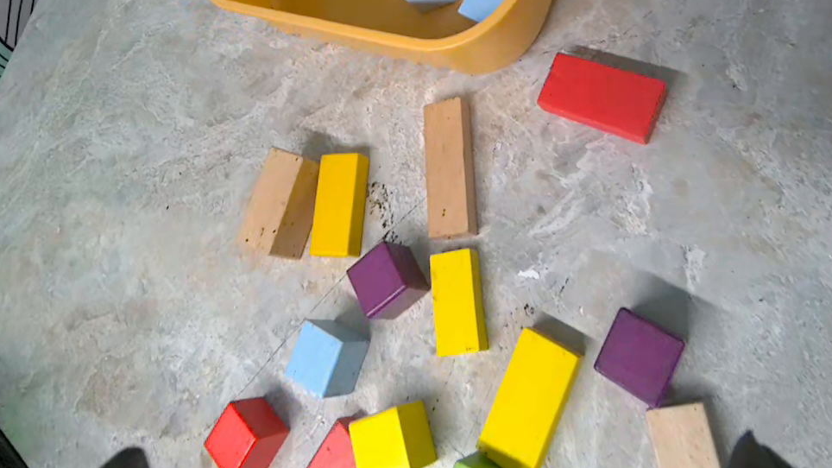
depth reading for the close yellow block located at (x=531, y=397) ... 0.282 m
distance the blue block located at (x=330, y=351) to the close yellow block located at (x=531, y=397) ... 0.109 m
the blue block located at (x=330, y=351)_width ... 0.039 m
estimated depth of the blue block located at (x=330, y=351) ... 0.317 m
